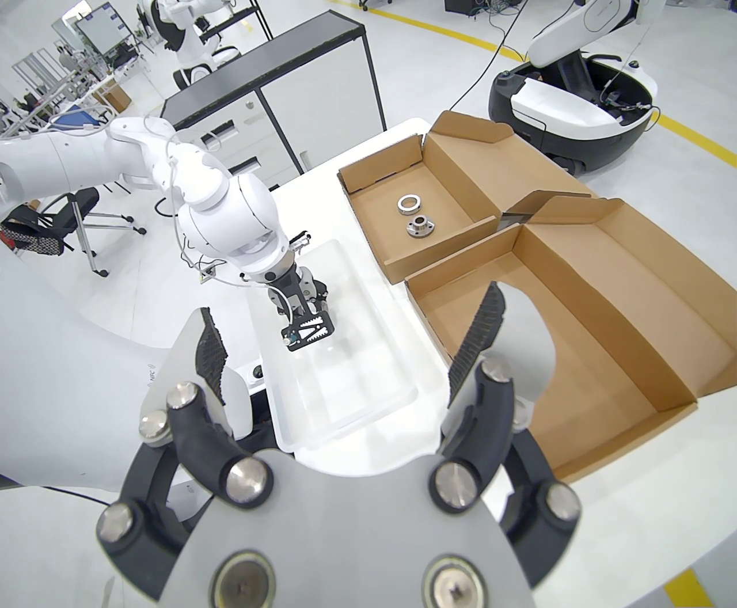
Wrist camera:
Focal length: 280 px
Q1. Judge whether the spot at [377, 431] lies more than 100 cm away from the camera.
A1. No.

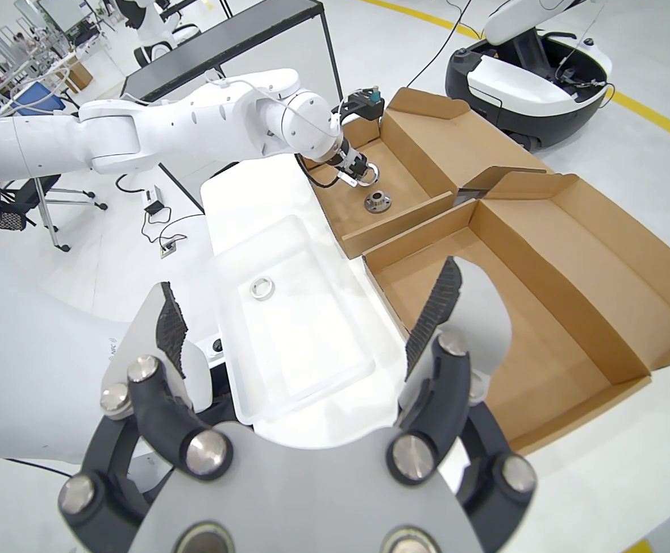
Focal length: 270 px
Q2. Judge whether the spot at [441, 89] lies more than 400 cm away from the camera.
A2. No.

